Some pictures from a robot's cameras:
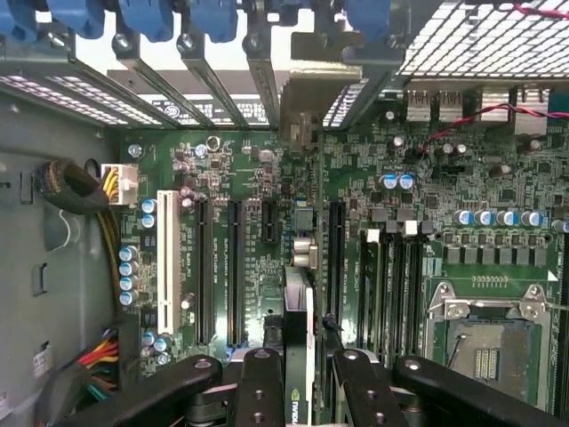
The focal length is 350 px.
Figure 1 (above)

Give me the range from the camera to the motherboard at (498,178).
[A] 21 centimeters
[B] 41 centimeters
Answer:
[A] 21 centimeters
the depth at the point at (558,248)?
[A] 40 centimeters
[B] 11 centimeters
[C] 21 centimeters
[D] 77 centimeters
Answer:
[C] 21 centimeters
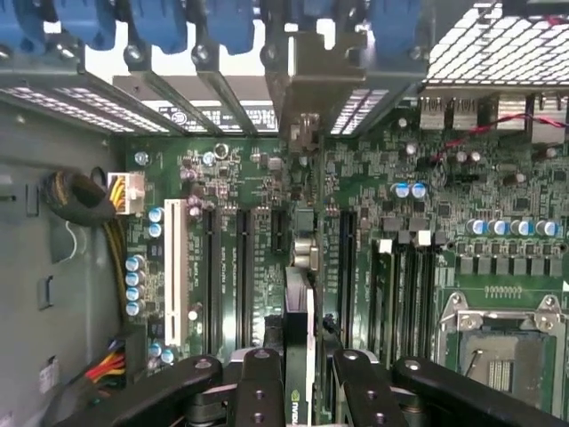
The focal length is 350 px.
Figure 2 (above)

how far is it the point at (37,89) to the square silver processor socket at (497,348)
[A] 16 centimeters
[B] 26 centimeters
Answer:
[B] 26 centimeters
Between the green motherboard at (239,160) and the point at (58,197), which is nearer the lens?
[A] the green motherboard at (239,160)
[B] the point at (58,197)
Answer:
[B] the point at (58,197)
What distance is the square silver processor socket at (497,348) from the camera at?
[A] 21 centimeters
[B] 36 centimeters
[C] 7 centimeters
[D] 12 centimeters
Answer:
[A] 21 centimeters
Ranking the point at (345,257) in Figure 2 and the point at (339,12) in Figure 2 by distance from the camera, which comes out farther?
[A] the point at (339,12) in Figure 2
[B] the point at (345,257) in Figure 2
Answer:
[B] the point at (345,257) in Figure 2
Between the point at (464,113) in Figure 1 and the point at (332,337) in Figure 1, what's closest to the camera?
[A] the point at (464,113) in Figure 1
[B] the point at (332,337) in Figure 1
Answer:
[B] the point at (332,337) in Figure 1
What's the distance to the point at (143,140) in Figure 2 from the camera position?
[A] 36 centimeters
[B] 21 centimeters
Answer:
[B] 21 centimeters
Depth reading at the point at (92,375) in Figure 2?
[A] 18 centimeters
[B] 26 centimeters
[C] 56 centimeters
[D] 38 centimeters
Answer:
[A] 18 centimeters
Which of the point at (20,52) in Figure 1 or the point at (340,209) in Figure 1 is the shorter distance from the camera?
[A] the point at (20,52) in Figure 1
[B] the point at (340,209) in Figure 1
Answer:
[A] the point at (20,52) in Figure 1
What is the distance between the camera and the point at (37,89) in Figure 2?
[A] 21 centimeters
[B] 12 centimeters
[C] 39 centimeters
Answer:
[B] 12 centimeters
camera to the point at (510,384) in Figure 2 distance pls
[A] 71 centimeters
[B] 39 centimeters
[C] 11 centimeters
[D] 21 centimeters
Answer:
[D] 21 centimeters
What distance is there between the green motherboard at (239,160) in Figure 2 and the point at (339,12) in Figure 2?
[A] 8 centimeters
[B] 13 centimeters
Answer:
[B] 13 centimeters
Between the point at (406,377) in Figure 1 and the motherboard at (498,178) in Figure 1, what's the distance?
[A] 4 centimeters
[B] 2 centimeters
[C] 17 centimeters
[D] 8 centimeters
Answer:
[C] 17 centimeters
